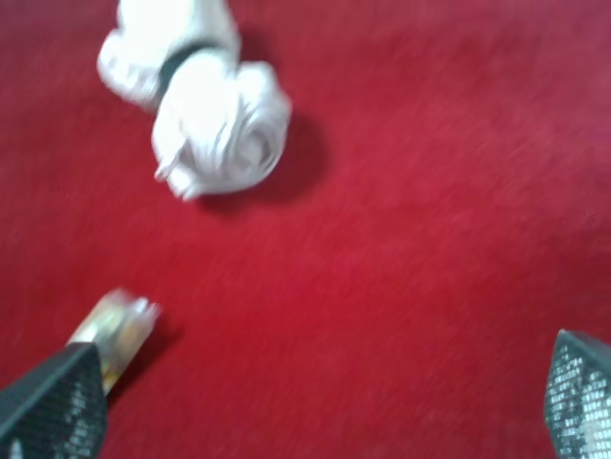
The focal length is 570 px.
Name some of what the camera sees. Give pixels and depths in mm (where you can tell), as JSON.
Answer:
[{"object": "rolled pink towel", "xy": [205, 115], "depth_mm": 380}, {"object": "clear snack packet", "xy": [113, 330]}]

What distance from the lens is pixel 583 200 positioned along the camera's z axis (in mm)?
432

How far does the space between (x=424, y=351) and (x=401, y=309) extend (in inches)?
1.28

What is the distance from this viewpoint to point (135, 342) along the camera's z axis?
38.3cm

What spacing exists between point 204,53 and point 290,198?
0.123 metres

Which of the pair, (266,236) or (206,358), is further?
(266,236)

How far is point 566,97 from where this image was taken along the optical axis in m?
0.476

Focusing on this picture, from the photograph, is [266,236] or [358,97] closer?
[266,236]

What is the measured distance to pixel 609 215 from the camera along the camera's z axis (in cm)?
42.5

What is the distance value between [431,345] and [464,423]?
0.170 feet

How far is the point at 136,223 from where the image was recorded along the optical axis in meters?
0.448

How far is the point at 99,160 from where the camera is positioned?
0.478m

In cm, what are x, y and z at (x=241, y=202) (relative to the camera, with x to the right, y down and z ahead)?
(-4.9, -2.4, 45.0)

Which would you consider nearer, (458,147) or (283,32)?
(458,147)

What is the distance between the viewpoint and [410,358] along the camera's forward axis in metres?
0.386

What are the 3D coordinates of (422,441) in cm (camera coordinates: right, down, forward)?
(7.4, 12.9, 36.1)

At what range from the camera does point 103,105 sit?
50.4cm

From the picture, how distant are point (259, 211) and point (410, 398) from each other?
17.6 cm
